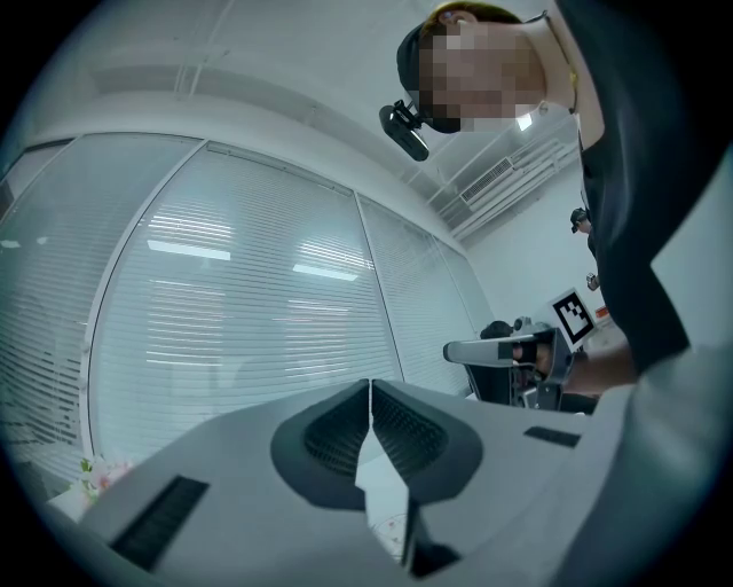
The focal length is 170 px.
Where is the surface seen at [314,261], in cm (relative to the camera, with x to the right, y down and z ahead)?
(-23.2, -13.6, 73.6)

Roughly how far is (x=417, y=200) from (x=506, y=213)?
1538 millimetres

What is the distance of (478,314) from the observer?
5.489ft

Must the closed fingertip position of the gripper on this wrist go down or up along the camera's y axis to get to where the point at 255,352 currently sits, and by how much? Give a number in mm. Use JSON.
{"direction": "down", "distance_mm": 125}

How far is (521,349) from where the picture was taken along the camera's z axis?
15.1cm

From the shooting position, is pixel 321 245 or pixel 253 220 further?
pixel 321 245

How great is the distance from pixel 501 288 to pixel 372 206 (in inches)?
84.46

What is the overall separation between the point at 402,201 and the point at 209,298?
6.429ft

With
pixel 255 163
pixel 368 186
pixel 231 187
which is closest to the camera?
pixel 231 187

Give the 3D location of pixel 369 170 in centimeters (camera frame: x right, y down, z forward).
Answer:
(2.6, -138.2, 170.7)

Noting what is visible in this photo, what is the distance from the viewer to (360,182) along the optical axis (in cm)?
137.2

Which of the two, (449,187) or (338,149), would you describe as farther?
(449,187)

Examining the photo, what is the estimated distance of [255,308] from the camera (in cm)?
50.5

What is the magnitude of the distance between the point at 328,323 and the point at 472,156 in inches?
119.14

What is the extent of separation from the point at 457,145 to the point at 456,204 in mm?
1010

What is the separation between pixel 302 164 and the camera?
973 millimetres

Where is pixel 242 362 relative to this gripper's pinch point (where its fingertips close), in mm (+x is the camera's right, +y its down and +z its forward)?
(-366, 148, 304)

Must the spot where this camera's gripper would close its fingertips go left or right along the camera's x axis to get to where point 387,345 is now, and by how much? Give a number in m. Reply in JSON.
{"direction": "right", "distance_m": 0.085}

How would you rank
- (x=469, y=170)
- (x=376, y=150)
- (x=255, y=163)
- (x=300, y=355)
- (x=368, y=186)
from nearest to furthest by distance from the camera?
(x=300, y=355)
(x=255, y=163)
(x=368, y=186)
(x=376, y=150)
(x=469, y=170)

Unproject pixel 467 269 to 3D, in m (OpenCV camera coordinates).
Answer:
(1.417, -0.323, 2.221)

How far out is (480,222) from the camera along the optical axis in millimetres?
2279

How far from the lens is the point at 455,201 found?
2537mm

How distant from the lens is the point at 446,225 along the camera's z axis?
2.649 meters

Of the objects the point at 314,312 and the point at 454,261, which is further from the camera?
the point at 454,261

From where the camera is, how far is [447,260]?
180.5 cm

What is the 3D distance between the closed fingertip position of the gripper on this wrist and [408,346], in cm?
77.1

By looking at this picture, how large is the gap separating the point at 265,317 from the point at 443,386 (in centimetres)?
93.3
